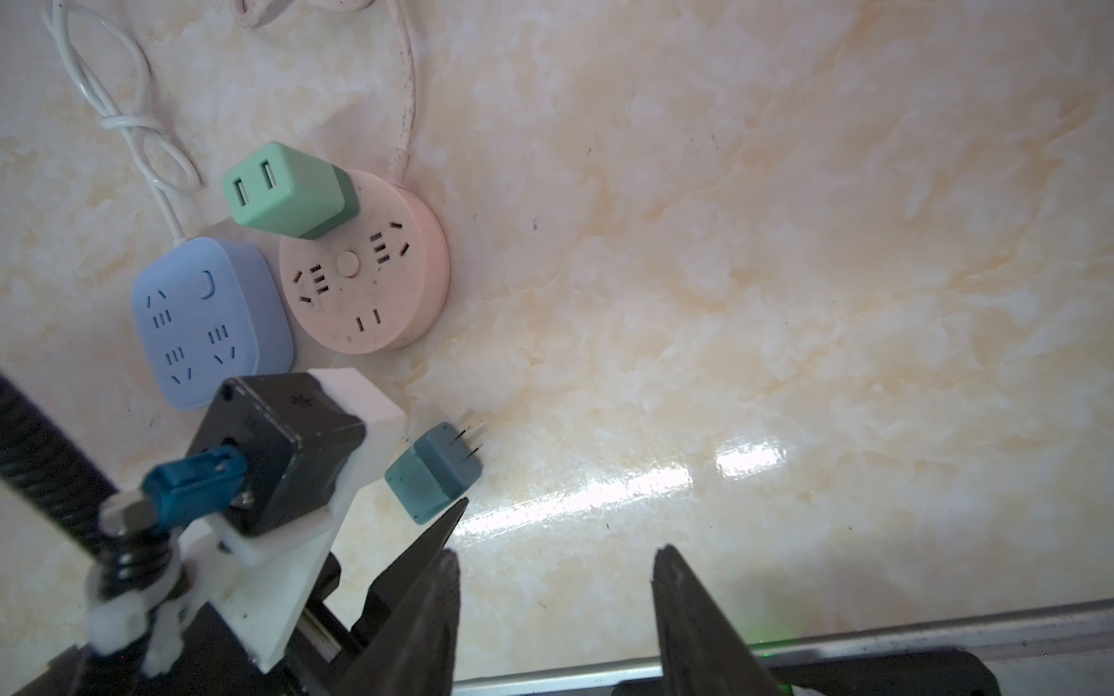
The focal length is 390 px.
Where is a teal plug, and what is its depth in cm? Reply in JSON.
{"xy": [288, 194], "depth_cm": 18.2}
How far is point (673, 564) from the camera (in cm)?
8.4
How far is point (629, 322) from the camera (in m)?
0.226
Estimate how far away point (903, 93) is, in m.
0.187
